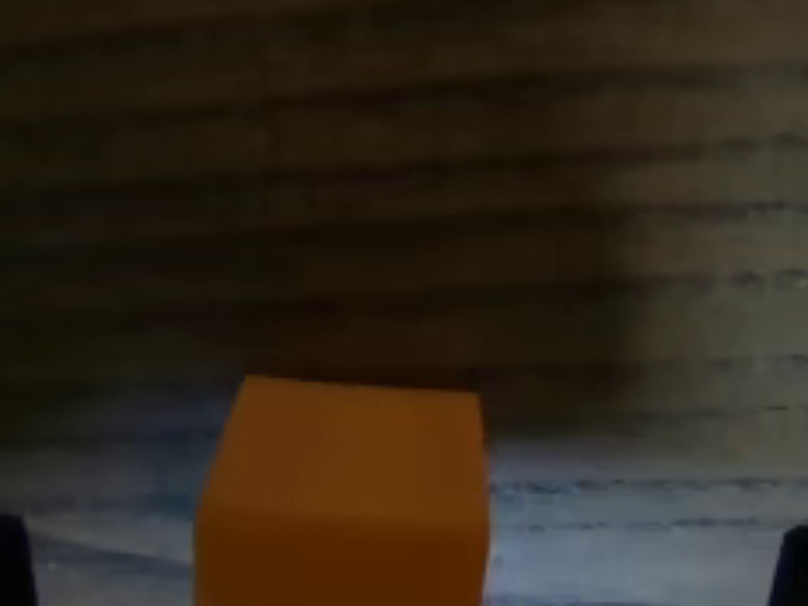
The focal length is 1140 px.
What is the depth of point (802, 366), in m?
0.119
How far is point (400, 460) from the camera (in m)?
0.104
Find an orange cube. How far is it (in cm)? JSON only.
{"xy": [348, 492], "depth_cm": 9.9}
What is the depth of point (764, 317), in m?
0.118
